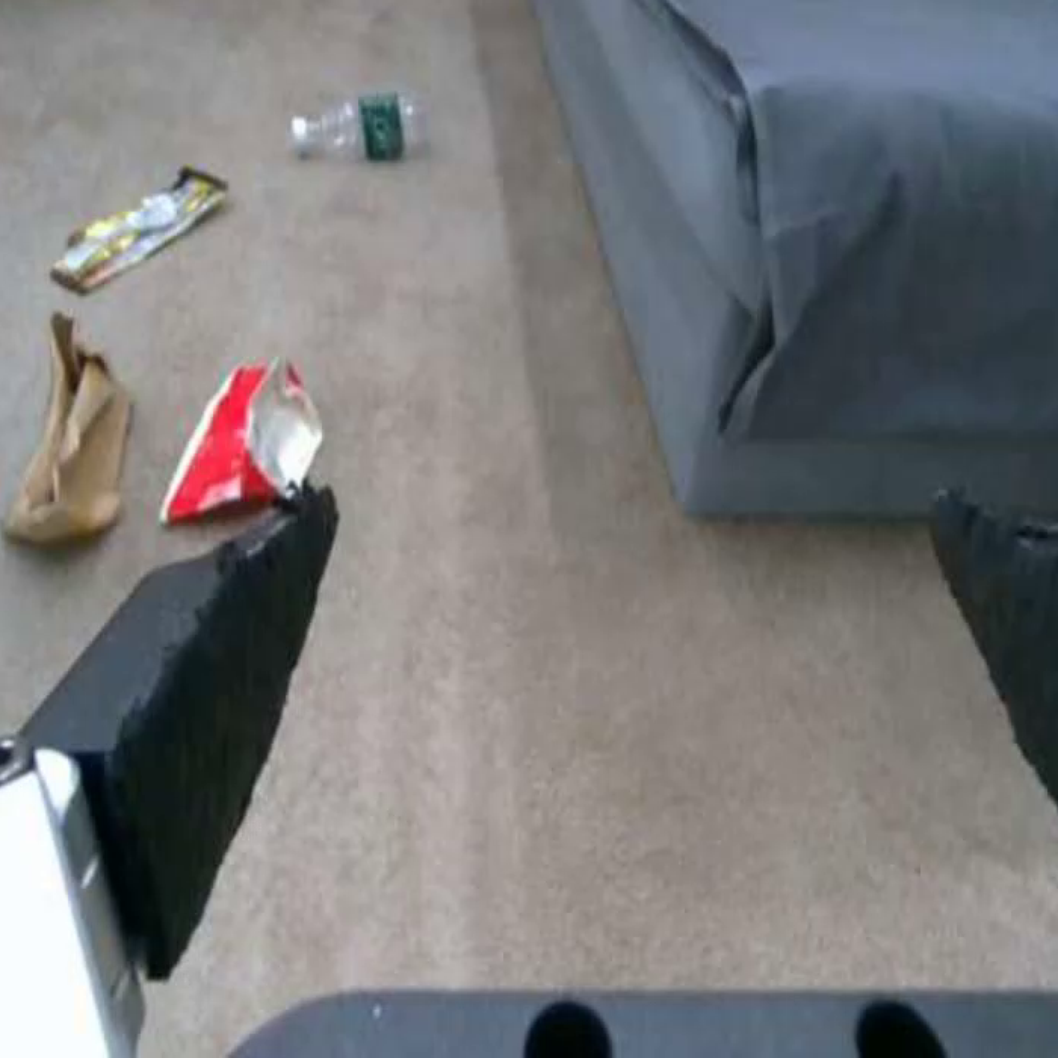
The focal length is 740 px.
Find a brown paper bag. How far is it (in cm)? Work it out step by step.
Pixel: (64, 501)
Edges: (55, 542), (99, 355)
Apparent span = √((99 − 55)² + (542 − 355)²) = 192 px
Real span ≈ 14.7 cm
Depth = focal length × real span / apparent span = 740 × 14.7 / 192 = 56.7 cm
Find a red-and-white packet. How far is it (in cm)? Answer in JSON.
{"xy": [256, 440], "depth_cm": 59.8}
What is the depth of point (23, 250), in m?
0.789
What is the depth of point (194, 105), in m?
1.057
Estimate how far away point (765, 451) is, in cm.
61.1
